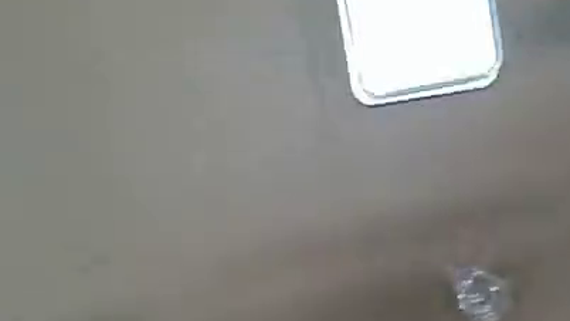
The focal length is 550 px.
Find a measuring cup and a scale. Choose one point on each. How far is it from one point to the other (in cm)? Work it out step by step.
Measuring cup: pixel (481, 293), depth: about 59.9 cm
Scale: pixel (414, 0), depth: about 52.1 cm
Difference in the image plane: about 29.9 cm
Depth difference = 59.9 - 52.1 = 7.8 cm
Total distance = sqrt(difference in the image plane^2 + depth difference^2) = sqrt(29.9^2 + 7.8^2) = 30.9 cm
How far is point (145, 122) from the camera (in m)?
0.557
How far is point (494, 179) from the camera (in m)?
0.584
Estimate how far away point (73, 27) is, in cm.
53.8
